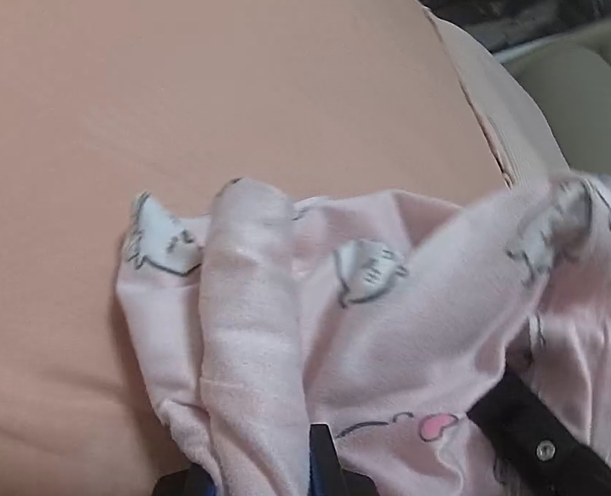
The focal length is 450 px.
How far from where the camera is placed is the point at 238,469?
90mm

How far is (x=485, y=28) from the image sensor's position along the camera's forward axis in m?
1.765

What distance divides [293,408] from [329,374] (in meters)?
0.023

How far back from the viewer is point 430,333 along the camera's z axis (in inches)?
5.31

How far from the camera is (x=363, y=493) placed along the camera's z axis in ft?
0.270

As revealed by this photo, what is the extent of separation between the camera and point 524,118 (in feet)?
2.824

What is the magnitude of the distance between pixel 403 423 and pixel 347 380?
26 millimetres

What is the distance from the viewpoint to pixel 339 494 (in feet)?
0.265

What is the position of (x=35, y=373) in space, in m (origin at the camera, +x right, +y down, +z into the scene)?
(-0.092, 0.040, 0.125)

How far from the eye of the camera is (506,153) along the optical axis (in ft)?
2.351

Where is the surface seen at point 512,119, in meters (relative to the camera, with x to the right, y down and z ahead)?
(0.424, -0.275, 0.812)

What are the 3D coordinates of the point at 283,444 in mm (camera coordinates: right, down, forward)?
(-5, 45, 94)

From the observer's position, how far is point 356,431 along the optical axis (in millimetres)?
125

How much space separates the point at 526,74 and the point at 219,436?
1.542 metres

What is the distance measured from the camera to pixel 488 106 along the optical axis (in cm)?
79.9

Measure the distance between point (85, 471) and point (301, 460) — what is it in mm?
82

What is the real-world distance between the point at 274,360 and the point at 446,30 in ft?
3.595
